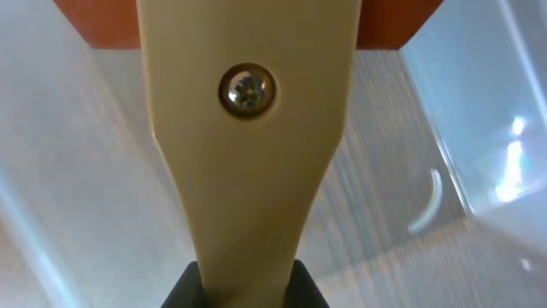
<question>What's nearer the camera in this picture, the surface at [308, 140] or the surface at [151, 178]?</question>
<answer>the surface at [308, 140]</answer>
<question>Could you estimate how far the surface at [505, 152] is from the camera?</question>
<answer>225 mm</answer>
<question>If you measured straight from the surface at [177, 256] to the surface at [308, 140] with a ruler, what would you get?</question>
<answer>192 mm</answer>
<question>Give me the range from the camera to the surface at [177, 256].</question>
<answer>232 mm</answer>
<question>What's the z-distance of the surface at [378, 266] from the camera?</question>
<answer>236 mm</answer>
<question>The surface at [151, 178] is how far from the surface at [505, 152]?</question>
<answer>208 mm</answer>
